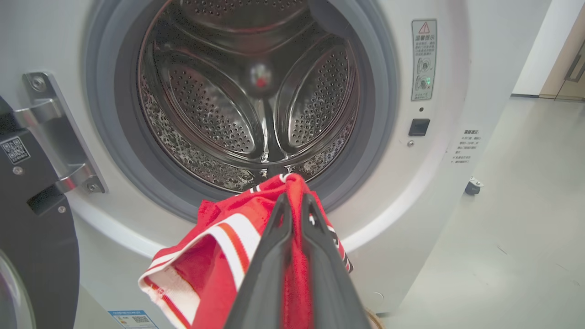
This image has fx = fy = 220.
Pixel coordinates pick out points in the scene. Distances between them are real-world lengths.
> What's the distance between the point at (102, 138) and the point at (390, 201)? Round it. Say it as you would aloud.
thirty-six centimetres
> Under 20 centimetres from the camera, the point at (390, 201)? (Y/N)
N
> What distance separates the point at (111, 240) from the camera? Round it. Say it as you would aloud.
thirty centimetres
